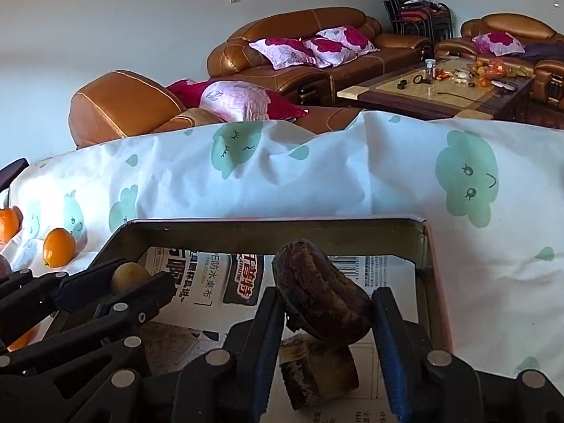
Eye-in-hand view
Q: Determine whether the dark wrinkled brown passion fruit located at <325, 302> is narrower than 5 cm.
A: yes
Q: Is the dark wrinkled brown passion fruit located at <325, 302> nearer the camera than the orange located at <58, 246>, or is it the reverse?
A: dark wrinkled brown passion fruit
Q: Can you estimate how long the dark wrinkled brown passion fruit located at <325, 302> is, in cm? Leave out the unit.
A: 4.1
